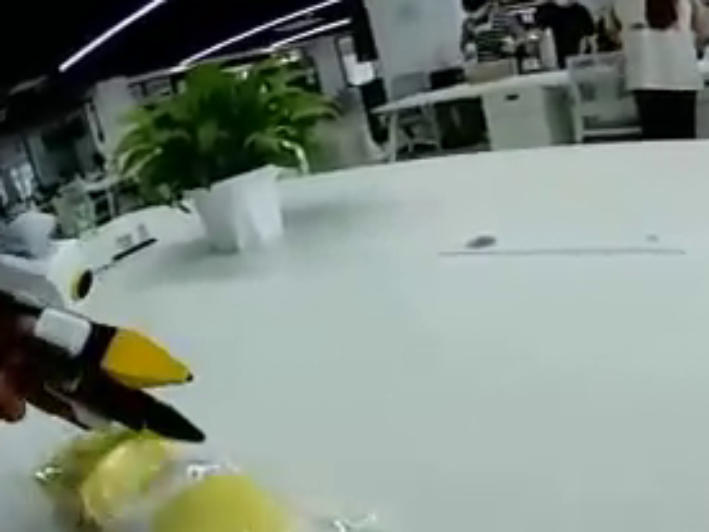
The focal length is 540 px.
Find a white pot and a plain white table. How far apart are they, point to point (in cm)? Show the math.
White pot: at (240, 209), depth ≈ 87.3 cm
Plain white table: at (707, 389), depth ≈ 31.9 cm
Offset in the image plane ≈ 51.5 cm
Depth offset = 87.3 − 31.9 = 55.4 cm
Straight-line distance = √(offset in the image plane² + depth offset²) = √(51.5² + 55.4²) = 75.6 cm
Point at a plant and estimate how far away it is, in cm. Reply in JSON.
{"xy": [217, 116], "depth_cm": 78.9}
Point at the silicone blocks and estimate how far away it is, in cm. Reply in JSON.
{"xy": [196, 528], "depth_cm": 27.1}
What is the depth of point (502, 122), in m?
3.01
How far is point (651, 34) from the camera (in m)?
2.06
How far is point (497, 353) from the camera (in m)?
0.43
